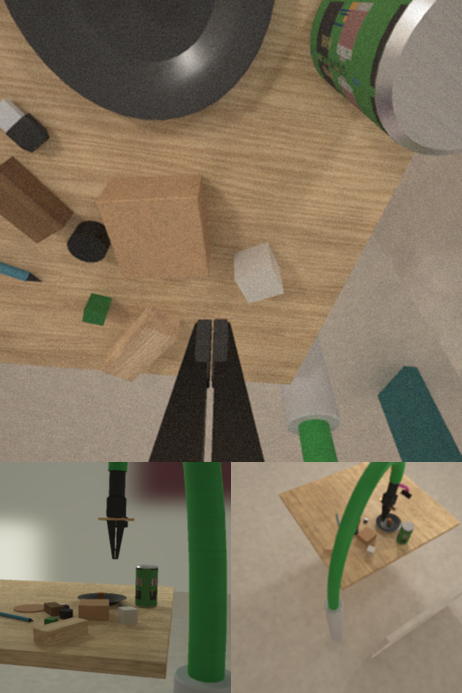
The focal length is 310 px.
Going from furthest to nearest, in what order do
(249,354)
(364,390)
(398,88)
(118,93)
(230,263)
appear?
1. (364,390)
2. (249,354)
3. (230,263)
4. (118,93)
5. (398,88)

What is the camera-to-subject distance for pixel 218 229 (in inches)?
11.66

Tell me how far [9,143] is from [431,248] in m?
0.718

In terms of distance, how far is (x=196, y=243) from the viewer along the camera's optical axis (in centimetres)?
25.7

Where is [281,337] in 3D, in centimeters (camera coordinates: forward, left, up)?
(39.9, -6.5, -13.5)

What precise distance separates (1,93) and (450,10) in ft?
0.870

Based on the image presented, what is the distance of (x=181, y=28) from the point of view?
197 mm

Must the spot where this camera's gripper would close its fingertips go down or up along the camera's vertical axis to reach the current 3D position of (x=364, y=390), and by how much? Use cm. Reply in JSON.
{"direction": "down", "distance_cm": 92.0}

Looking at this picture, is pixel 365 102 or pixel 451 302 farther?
pixel 451 302

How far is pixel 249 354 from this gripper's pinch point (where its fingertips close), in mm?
307

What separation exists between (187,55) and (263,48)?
0.165 feet

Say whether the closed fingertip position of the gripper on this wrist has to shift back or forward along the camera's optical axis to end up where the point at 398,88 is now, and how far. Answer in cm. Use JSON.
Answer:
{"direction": "back", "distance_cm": 3.7}

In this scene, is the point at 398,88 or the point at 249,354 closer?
the point at 398,88

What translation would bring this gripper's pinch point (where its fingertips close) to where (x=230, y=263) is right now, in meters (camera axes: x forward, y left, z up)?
(0.178, -0.008, 0.009)

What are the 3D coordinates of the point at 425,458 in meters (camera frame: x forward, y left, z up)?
(1.497, -0.930, -1.092)

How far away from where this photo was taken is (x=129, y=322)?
0.380m

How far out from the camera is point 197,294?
35.0cm

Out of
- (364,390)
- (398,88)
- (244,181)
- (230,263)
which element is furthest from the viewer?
(364,390)

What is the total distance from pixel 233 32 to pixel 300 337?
0.343 metres

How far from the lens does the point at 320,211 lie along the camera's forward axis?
0.285m

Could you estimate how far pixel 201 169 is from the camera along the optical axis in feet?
0.848

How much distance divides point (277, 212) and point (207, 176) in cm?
7.2

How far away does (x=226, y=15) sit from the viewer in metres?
0.189

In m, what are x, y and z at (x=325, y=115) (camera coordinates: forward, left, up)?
(0.233, -0.070, 0.086)

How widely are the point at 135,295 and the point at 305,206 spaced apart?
209mm

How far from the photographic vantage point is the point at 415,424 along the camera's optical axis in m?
1.586
